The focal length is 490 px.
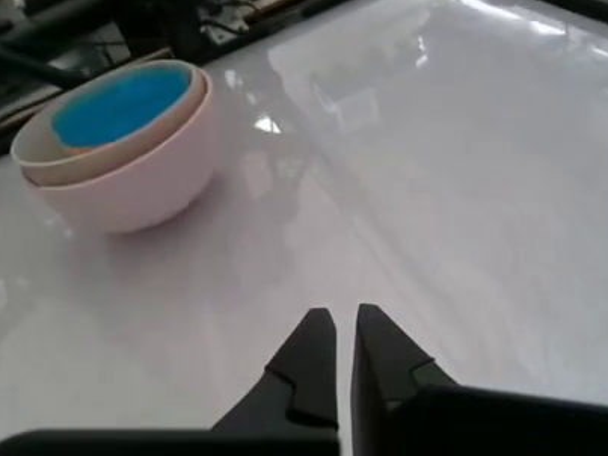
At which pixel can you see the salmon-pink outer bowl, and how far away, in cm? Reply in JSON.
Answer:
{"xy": [148, 184], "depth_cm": 38.8}

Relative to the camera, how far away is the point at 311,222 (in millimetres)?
399

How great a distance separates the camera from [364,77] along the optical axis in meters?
0.540

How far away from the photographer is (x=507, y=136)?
41.3 centimetres

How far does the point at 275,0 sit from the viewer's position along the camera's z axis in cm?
72.4

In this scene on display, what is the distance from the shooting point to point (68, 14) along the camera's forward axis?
3.873 ft

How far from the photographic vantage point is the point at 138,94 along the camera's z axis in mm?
461

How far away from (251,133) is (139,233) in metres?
0.160

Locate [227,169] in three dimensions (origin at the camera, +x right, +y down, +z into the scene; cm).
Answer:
(-7.8, -5.8, 48.5)

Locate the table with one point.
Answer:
(341, 323)

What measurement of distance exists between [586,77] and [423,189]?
0.183m

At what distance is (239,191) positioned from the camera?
0.454 meters

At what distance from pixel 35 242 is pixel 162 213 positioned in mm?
171

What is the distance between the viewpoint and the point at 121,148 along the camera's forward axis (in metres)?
0.374

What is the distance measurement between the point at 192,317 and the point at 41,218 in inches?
10.49

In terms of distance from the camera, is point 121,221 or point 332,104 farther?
point 332,104

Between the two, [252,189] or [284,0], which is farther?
[284,0]

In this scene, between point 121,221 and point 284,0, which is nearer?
point 121,221

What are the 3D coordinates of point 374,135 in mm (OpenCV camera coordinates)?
(64, -85, 462)
